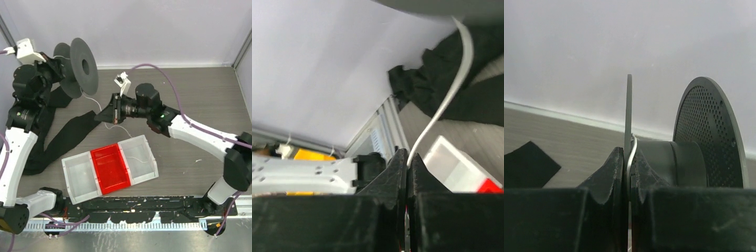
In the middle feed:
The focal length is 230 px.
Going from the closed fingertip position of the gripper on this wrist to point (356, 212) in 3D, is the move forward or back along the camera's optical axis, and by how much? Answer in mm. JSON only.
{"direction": "back", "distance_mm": 114}

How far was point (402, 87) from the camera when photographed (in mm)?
578

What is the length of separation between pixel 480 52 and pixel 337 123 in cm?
50.7

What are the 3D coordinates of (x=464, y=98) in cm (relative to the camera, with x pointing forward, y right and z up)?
(44.3, 17.8, 5.6)

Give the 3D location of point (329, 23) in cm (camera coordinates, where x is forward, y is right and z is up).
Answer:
(55.8, -11.1, 24.1)

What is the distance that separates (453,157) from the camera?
0.416 meters

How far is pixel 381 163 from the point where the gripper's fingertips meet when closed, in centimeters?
31.7

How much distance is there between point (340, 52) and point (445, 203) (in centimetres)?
62.2

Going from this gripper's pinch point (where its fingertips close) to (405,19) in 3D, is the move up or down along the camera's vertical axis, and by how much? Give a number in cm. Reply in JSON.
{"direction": "up", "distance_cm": 28.8}

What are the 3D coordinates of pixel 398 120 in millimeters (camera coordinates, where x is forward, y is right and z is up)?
(656, 61, 17)

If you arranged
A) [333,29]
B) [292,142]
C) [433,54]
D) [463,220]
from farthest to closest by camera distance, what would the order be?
[292,142], [333,29], [433,54], [463,220]

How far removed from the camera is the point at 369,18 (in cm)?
56.1

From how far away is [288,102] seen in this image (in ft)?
2.290

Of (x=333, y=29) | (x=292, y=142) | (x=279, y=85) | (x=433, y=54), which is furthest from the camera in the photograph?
(x=292, y=142)

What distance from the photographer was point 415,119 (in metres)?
0.590

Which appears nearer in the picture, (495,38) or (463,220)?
(463,220)

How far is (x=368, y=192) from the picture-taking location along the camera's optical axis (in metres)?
0.084

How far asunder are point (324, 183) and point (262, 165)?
0.105 m

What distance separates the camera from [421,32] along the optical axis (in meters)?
0.599

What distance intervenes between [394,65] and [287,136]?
406 millimetres

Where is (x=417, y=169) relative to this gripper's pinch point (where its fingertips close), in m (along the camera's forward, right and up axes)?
(-0.042, -0.002, -0.001)

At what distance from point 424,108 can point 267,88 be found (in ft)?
1.386

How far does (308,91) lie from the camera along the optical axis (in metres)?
0.681

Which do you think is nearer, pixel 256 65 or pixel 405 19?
pixel 405 19

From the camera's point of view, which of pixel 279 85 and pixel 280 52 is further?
pixel 279 85

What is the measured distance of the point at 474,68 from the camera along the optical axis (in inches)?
17.56
